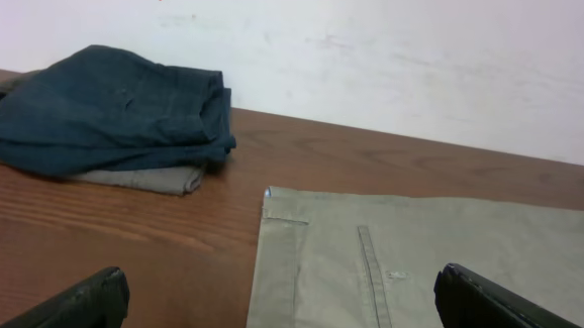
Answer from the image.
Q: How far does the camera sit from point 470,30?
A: 20.6 inches
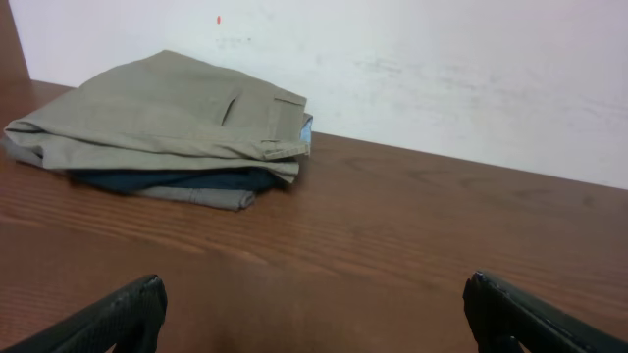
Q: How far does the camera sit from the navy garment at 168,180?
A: 14.0 inches
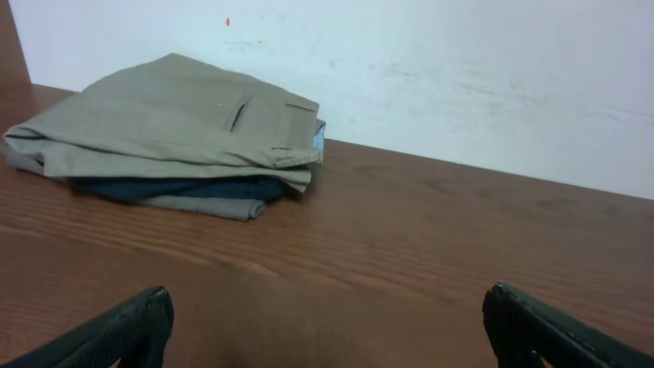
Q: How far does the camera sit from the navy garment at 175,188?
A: 13.9 inches
